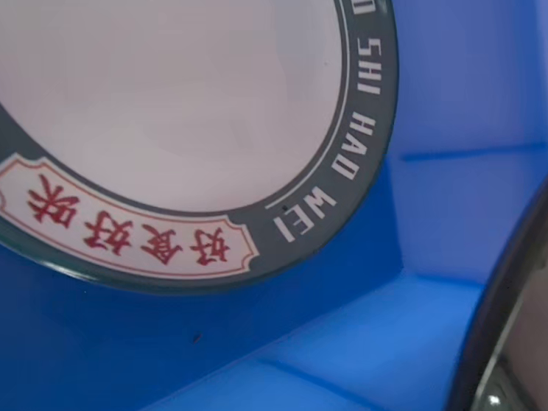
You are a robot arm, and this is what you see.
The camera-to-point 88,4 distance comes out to 18 cm.
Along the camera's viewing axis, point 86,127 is 18 cm out.
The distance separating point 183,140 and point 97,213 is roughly 4 cm.
